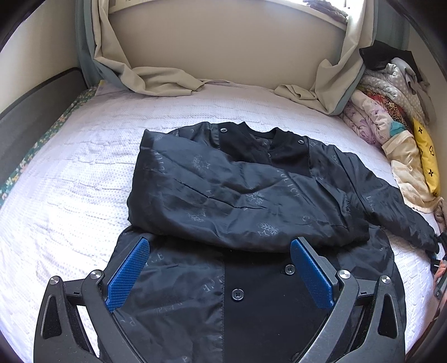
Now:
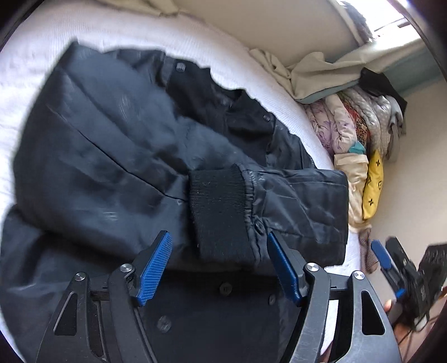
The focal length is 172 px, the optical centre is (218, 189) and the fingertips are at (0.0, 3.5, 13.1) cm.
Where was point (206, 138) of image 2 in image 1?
[255, 169]
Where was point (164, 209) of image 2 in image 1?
[235, 214]
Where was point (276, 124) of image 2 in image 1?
[310, 143]
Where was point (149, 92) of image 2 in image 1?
[208, 151]
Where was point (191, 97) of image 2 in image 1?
[237, 147]
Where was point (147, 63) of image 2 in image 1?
[200, 134]
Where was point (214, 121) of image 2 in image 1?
[259, 158]
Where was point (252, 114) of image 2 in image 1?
[288, 143]
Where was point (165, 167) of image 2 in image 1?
[230, 191]
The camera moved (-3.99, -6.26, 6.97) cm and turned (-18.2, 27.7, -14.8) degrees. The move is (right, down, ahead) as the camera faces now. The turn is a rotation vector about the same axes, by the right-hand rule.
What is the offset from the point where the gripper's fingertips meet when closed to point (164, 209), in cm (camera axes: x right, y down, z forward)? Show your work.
Match in image 1: (235, 214)
Lens distortion: small
Without the rotation = (235, 214) rotated by (18.2, -27.7, 14.8) degrees = (148, 150)
Parallax in y = 150 − 209 = -59 px
Pixels from centre = 150 − 189 = -39 px
Depth = (focal length × move down − pixels from centre × move ahead) / parallax = (172 × (-6.26) − (-39) × 6.97) / (-59) = (-1076.72 − (-271.83)) / (-59) = -804.89 / (-59) = 13.6 cm
Right of the camera = (x − centre x) × depth / focal length = (164 − 218) × 13.6 / 172 = -4.3 cm
Down from the camera = (y − centre y) × depth / focal length = (209 − 189) × 13.6 / 172 = 1.6 cm
From the fingertips = (right, down, depth) − fingertips = (-4.3, 1.6, 13.6) − (0.0, 3.5, 13.1) = (-4.3, -1.9, 0.5) cm
Would closing now pinch that exact spot? maybe
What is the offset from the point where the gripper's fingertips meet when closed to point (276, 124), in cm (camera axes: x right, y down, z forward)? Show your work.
Match in image 1: (310, 143)
Lens distortion: too large to triangulate
Depth ≈ 30.7 cm
Right of the camera ≈ 11.5 cm
Down from the camera ≈ -12.8 cm
From the fingertips = (right, down, depth) − fingertips = (11.5, -12.8, 30.7) − (0.0, 3.5, 13.1) = (11.5, -16.3, 17.6) cm
Would closing now pinch that exact spot? no
